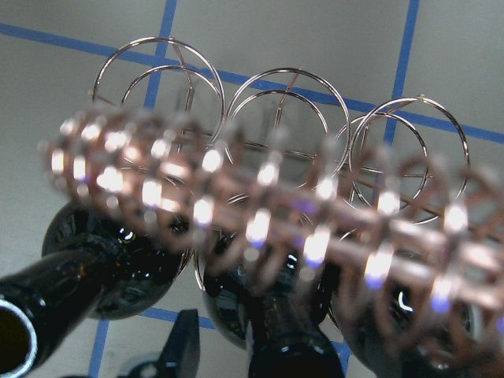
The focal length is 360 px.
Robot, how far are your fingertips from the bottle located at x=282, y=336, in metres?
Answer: 0.044 metres away.
